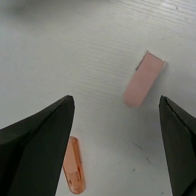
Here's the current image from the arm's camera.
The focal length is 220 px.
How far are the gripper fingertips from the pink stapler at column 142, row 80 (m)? 0.089 meters
